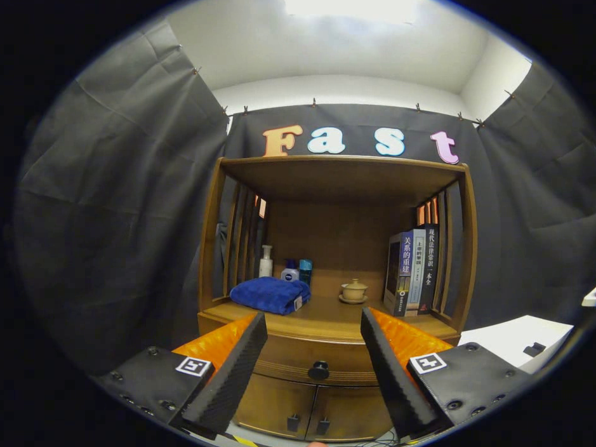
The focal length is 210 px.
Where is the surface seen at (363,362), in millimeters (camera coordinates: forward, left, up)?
(300, -121, -308)

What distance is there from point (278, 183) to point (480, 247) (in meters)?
1.197

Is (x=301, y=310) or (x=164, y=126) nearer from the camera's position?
(x=301, y=310)

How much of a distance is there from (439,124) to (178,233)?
1.920 m

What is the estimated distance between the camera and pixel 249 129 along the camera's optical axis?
1495 millimetres

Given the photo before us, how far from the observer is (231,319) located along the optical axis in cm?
39.2

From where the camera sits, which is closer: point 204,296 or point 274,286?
point 204,296

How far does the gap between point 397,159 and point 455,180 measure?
6.87 inches

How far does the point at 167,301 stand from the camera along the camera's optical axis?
83.3 centimetres

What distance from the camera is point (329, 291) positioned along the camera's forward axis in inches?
27.31

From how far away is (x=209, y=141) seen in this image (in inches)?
50.54

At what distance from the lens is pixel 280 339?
0.345 meters

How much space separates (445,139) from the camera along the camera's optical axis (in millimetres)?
1074

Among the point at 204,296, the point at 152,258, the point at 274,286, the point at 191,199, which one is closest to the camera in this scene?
the point at 204,296

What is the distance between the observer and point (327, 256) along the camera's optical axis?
722 millimetres

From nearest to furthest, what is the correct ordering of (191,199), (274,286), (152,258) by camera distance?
1. (274,286)
2. (152,258)
3. (191,199)

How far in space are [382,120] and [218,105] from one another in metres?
1.288

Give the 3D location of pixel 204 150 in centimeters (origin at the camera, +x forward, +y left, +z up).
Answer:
(123.3, 64.5, 57.2)

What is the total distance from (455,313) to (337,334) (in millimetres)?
256

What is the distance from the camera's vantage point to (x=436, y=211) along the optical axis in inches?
19.75

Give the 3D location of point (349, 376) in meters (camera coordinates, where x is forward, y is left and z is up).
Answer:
(0.293, -0.095, -0.349)

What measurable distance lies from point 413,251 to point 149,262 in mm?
1025
